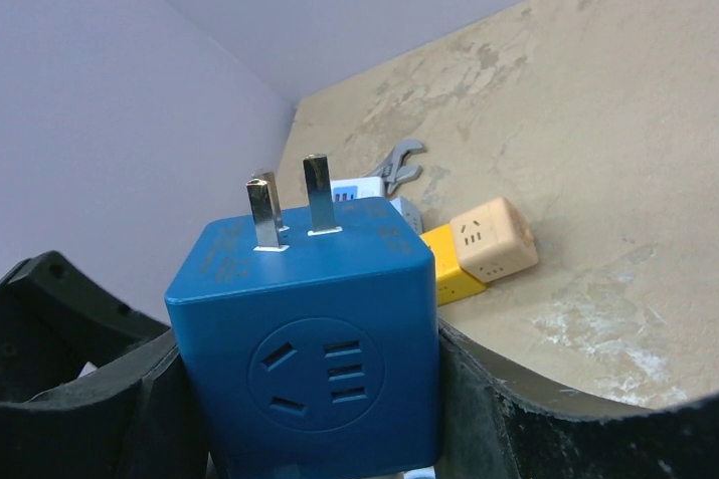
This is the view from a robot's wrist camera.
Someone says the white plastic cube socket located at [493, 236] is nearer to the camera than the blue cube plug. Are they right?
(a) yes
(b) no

(b) no

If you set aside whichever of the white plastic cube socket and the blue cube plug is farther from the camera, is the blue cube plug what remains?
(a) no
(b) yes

(b) yes

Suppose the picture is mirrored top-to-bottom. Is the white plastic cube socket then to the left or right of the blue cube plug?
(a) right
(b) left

(a) right

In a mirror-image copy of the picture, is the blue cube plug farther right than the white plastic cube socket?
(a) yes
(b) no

(a) yes

